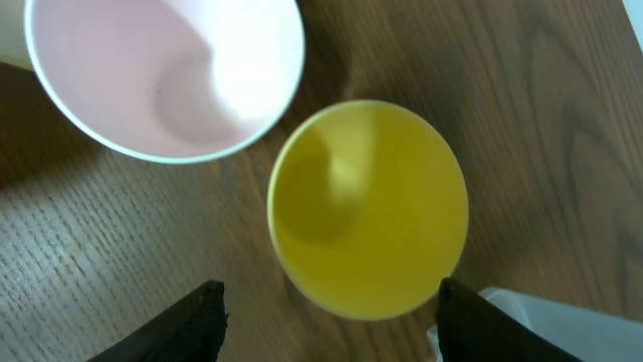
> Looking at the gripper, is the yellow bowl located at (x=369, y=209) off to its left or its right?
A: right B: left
A: right
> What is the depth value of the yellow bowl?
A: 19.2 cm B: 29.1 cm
A: 19.2 cm
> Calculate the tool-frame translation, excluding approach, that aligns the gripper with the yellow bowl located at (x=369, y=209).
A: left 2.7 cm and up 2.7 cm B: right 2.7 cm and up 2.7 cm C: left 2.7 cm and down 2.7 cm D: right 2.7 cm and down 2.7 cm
D: right 2.7 cm and down 2.7 cm
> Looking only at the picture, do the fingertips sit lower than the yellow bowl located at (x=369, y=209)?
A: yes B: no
A: yes
